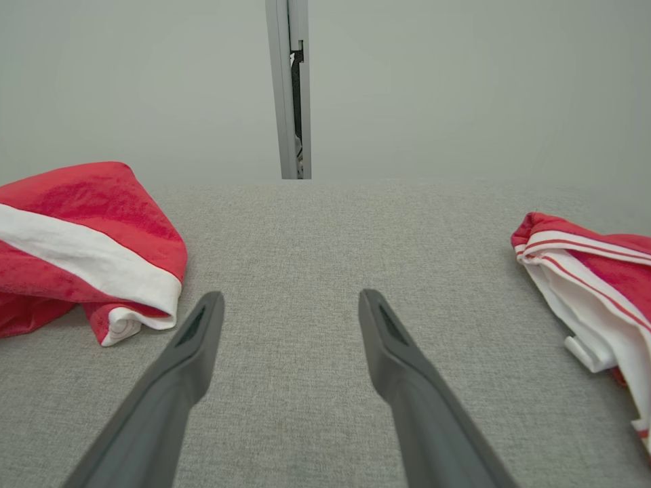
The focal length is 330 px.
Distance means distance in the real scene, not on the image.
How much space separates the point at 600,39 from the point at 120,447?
0.829 meters

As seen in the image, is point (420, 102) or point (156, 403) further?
point (420, 102)

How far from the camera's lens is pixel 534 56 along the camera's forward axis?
62.5 cm

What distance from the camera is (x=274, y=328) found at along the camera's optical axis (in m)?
0.209

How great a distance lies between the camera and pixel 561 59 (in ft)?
2.055

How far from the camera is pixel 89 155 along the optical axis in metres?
0.701

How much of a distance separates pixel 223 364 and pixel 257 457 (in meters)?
0.057

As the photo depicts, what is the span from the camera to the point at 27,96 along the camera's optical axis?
638mm

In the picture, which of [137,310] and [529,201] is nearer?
[137,310]

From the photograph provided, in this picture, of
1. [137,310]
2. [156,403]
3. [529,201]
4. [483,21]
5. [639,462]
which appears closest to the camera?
[156,403]

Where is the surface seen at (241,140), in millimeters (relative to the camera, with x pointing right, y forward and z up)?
(-178, 702, 216)

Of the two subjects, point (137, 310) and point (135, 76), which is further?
point (135, 76)

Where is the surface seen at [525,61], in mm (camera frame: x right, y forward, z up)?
(340, 629, 313)

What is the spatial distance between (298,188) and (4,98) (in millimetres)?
719

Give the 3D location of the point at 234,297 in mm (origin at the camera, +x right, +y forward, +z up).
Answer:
(-65, 232, -38)

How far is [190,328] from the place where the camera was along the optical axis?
0.088 m

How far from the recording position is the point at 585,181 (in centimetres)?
73.2

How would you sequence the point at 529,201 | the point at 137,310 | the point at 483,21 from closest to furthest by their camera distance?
the point at 137,310 < the point at 529,201 < the point at 483,21

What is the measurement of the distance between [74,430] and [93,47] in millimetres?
721

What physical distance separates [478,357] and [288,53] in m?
0.626

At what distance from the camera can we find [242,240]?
0.296 metres

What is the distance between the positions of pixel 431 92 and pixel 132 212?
59.6 centimetres

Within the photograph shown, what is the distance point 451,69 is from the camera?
63.9cm
